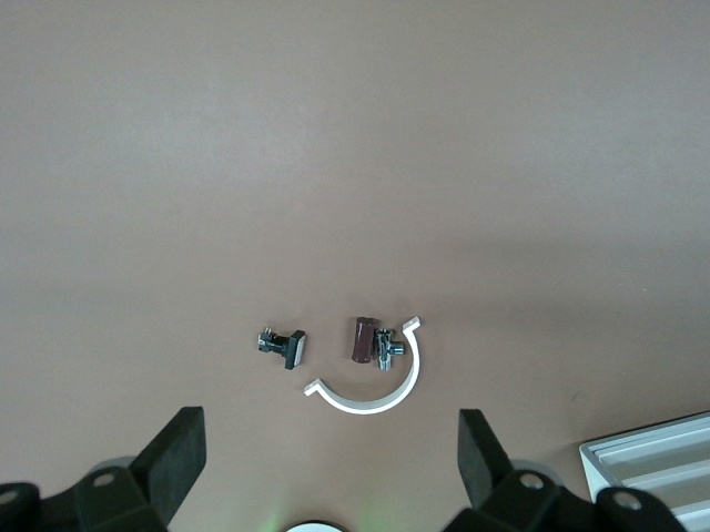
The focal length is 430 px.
Operator: Using depth, how far is pixel (x=600, y=82) from pixel (x=524, y=263)?
(A) 158mm
(B) 253mm
Robot: (B) 253mm
Operator: Using depth, how far is pixel (x=510, y=42) from pixel (x=297, y=429)?
(A) 625mm
(B) 440mm
Robot: (A) 625mm
Operator: Using depth, how far is pixel (x=480, y=510) from pixel (x=412, y=315)?
(A) 898mm
(B) 1502mm
(C) 536mm
Robot: (C) 536mm
Operator: What's the z-distance of pixel (x=600, y=82) from the camera?
(A) 554mm
(B) 871mm
Robot: (A) 554mm
